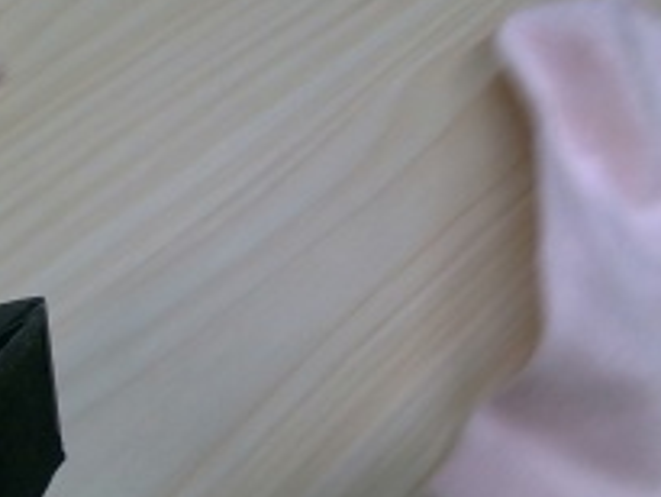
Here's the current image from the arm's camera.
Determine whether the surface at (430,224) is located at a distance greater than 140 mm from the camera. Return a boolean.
true

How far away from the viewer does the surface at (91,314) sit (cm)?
About 16.0 cm from the camera.

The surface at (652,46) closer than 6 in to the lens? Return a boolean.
false

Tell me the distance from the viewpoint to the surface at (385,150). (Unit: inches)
That's 7.5 in.

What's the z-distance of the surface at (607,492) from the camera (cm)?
About 15.1 cm from the camera.

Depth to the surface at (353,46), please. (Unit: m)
I'd say 0.208 m.

